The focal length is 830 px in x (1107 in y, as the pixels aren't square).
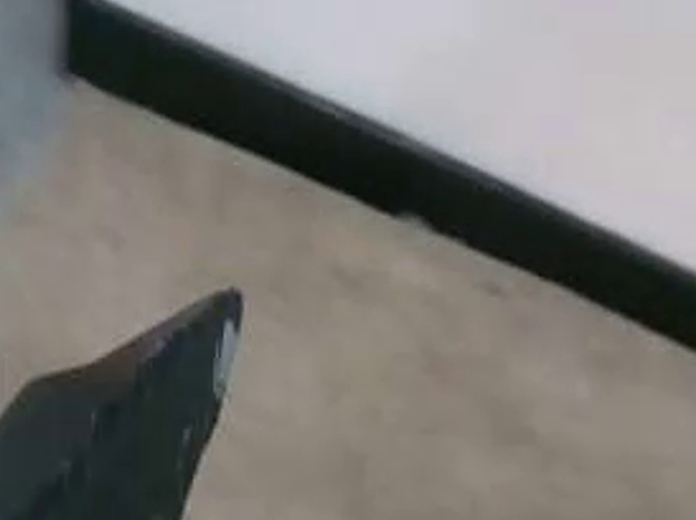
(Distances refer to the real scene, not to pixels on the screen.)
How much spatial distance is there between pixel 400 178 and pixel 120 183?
194mm

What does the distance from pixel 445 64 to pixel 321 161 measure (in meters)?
0.112

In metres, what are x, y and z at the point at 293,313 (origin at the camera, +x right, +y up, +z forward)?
(-0.034, -0.027, 0.555)

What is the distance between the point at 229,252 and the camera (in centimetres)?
57.6

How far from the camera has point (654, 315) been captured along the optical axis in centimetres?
63.4

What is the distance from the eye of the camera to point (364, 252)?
607mm

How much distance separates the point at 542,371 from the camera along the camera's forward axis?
1.911 ft

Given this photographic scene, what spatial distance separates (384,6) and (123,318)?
0.230 meters

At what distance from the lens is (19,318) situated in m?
0.503

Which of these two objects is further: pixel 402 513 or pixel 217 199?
pixel 217 199

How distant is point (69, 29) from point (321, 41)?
0.580ft

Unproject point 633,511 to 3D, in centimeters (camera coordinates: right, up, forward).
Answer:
(19.3, -12.8, 52.9)

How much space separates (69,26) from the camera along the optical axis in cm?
62.5

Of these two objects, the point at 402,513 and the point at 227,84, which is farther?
the point at 227,84

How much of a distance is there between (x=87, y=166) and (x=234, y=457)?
203 millimetres

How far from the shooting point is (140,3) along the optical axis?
61.3cm

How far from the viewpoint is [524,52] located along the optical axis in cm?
56.9

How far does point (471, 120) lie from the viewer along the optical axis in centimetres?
60.0

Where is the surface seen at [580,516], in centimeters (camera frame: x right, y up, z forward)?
(15.1, -12.6, 51.5)

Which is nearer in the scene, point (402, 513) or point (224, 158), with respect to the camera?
point (402, 513)

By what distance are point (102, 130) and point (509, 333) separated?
30.5 centimetres
